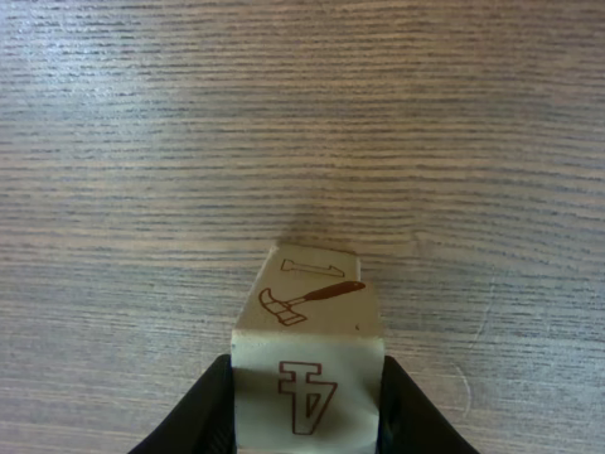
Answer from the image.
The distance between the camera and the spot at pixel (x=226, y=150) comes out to 130 mm.
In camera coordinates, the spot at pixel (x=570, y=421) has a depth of 150 mm.
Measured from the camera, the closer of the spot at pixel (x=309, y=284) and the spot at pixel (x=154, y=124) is the spot at pixel (x=309, y=284).
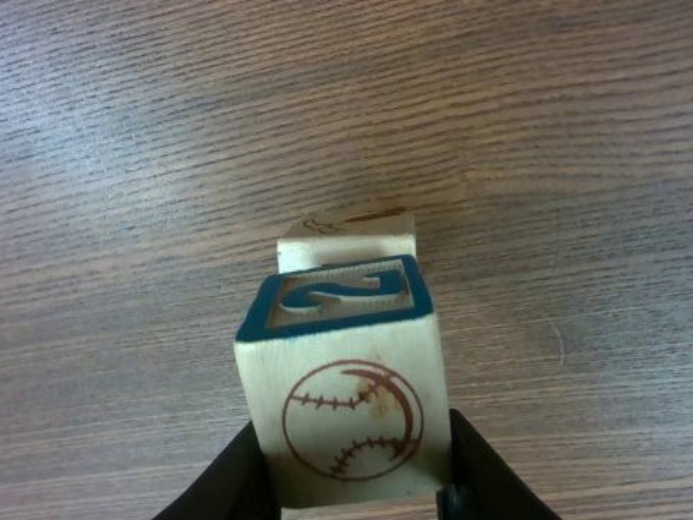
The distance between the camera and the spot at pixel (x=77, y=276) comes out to 181 mm.
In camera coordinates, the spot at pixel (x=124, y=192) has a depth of 168 mm.
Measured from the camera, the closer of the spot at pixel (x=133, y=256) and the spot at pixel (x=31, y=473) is the spot at pixel (x=133, y=256).
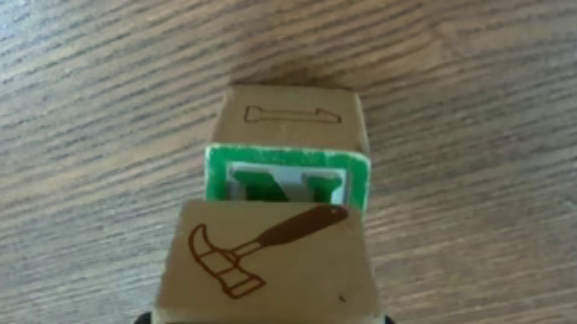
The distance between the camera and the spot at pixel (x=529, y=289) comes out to 154 mm.
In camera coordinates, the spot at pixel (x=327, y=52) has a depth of 125 mm.
